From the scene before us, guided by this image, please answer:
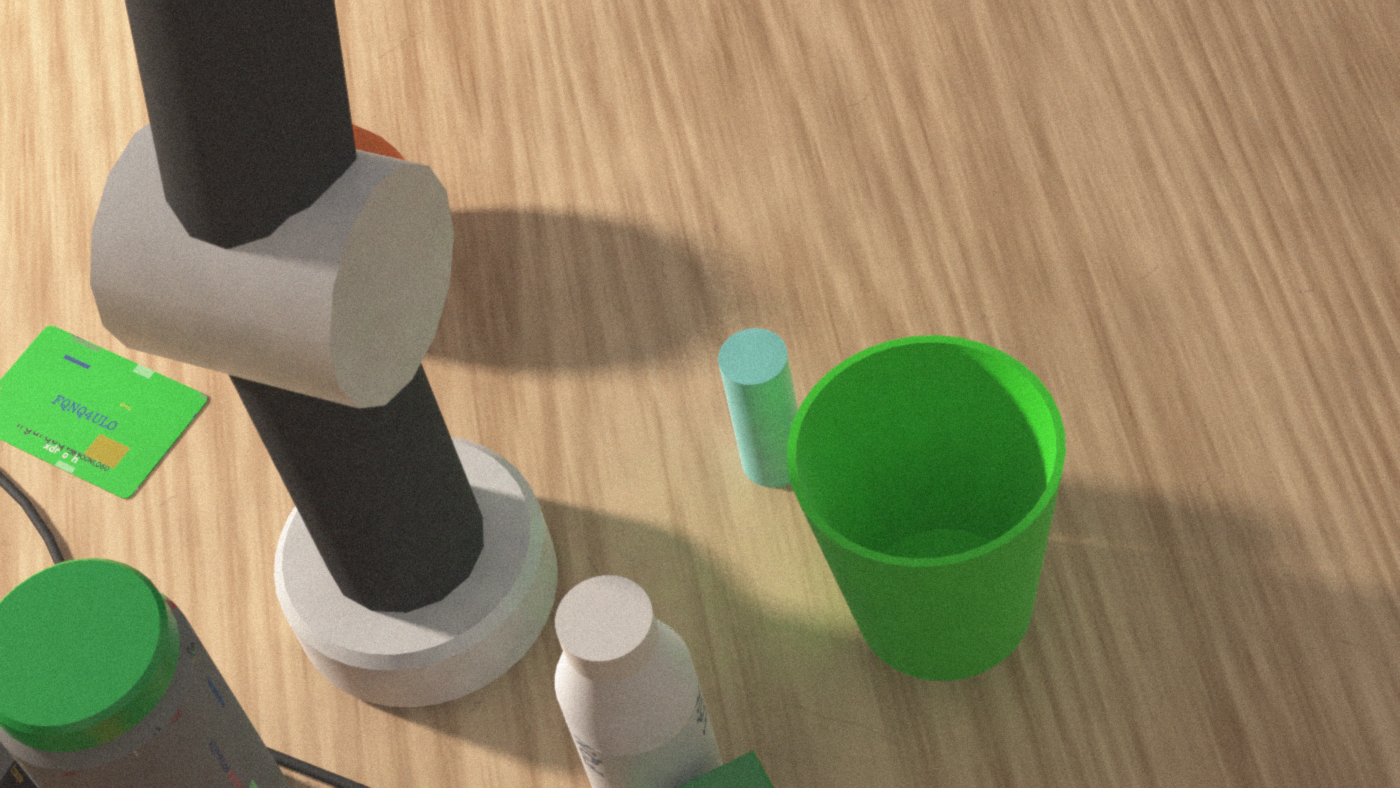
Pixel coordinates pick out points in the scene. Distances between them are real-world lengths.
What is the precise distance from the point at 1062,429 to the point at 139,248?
29.3 centimetres

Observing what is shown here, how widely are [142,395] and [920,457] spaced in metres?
0.32

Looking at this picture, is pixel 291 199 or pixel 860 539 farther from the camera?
pixel 860 539

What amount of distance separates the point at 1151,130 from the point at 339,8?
362mm

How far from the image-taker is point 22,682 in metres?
0.73

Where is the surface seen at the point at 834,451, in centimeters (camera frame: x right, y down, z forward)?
(4.5, 1.9, 82.2)

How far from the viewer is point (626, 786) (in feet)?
2.57

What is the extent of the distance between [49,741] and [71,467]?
0.25 metres

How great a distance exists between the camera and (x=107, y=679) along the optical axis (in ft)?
2.38

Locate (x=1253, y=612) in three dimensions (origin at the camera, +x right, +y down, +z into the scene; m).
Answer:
(0.192, 0.076, 0.843)

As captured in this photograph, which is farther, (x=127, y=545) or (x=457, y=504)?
(x=127, y=545)

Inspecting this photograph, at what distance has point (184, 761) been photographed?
2.469 ft

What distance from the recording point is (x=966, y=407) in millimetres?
826

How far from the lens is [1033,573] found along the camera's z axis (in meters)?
0.81

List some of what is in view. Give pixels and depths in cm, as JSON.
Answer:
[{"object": "bottle", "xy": [630, 690], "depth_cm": 74.6}, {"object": "cup", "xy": [931, 490], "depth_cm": 86.1}]

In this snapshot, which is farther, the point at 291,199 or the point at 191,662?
the point at 191,662

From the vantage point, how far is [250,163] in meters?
0.68

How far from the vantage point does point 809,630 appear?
0.86 m
